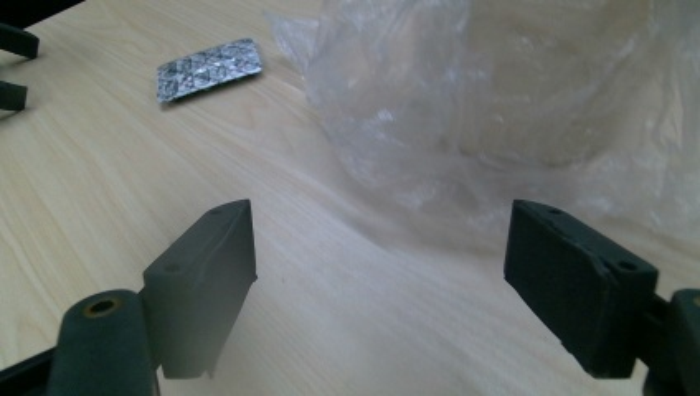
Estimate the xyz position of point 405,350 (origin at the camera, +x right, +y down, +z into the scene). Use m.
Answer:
(0.025, 0.066, 0.155)

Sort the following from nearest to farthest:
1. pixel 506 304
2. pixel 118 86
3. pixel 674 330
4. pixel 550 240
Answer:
pixel 674 330 → pixel 550 240 → pixel 506 304 → pixel 118 86

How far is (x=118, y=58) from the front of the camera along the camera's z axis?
33.9cm

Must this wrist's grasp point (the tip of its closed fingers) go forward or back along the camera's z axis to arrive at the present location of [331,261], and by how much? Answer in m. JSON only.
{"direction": "forward", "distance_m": 0.072}

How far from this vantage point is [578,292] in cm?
7.2

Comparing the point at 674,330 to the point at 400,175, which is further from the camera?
the point at 400,175

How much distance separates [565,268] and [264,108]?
0.761 ft

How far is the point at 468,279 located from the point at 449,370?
1.65 inches

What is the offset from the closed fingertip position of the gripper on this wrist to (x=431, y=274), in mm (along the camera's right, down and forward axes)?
(31, 29, 61)

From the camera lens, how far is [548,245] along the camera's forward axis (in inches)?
3.21

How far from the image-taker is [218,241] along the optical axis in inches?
2.98

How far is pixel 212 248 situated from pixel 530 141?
18.5cm

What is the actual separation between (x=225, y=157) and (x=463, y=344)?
0.180 meters

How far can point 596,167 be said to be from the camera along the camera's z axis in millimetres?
194

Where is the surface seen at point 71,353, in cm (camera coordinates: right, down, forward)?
(-4.0, 2.2, 5.1)

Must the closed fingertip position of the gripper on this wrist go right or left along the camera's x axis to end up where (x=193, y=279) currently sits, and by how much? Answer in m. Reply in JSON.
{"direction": "left", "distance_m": 0.037}

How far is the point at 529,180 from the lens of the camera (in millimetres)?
196

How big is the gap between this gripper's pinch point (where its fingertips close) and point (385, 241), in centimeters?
7.7

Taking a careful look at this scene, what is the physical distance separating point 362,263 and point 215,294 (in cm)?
11.4

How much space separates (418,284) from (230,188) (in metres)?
0.127

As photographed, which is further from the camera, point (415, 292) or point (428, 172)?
point (428, 172)

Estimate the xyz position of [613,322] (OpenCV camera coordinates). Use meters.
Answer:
(0.049, 0.023, 0.066)

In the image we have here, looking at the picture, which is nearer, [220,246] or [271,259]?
[220,246]

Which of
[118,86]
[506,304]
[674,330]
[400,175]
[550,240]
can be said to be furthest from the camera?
[118,86]

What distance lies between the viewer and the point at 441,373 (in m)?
0.148

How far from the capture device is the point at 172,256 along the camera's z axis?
0.069m

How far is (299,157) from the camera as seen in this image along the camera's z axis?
0.230 meters
